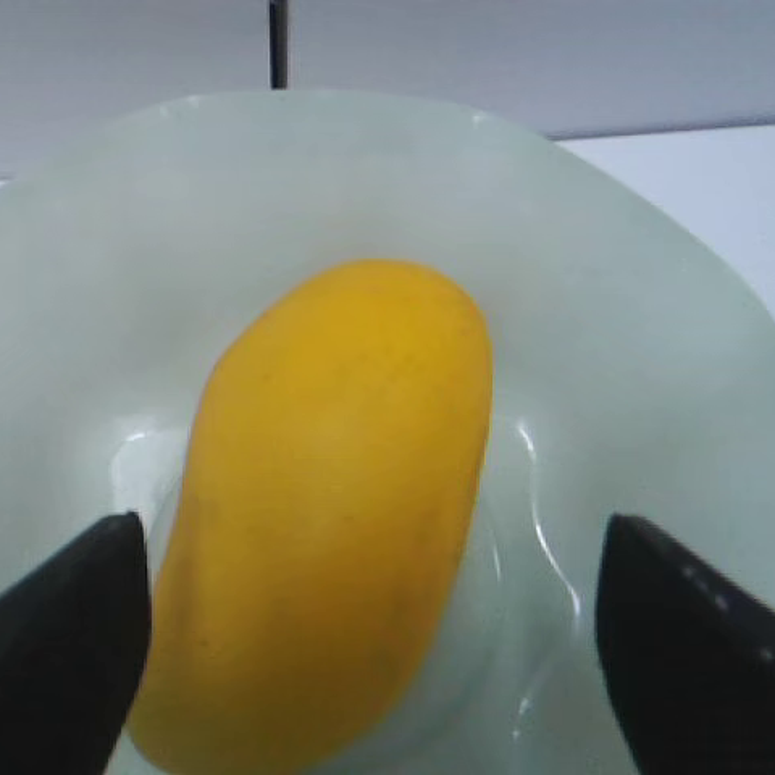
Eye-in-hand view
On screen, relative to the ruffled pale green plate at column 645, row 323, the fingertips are lower.
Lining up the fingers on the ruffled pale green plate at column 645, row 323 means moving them 2.4 in to the right and 0.8 in up.
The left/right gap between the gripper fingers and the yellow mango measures 0.2 in to the left.
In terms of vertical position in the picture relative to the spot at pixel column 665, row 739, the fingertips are further up.
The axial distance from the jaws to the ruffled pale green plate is 2.8 in.
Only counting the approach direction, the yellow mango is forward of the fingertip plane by 1.5 in.
